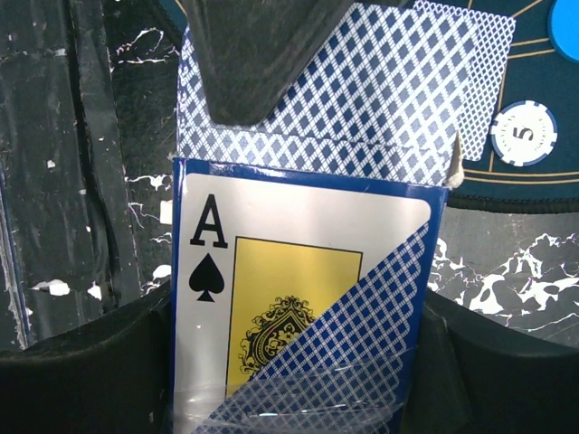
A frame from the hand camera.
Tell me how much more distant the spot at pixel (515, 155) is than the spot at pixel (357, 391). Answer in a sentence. The offset in depth of the spot at pixel (515, 155) relative to the spot at pixel (357, 391) is 14.4 centimeters.
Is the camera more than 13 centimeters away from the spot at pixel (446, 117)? no
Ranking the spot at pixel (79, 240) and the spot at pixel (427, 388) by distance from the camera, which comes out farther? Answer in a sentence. Between the spot at pixel (79, 240) and the spot at pixel (427, 388), the greater distance from the camera belongs to the spot at pixel (79, 240).
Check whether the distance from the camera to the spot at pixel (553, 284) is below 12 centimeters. no
